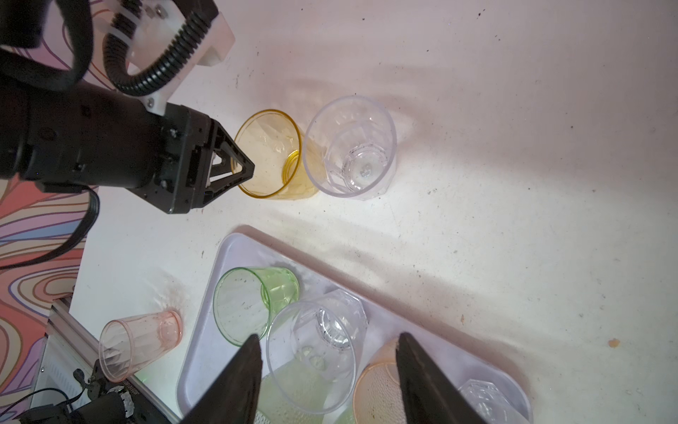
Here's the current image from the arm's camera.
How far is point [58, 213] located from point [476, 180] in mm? ~762 mm
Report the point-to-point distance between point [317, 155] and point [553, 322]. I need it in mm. My estimate is 264 mm.
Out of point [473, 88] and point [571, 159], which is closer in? Point [571, 159] is nearer the lens.
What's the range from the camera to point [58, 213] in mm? 495 mm from the camera.
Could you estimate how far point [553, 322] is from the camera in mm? 216 mm or so.
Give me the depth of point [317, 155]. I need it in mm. I'd say 247 mm.
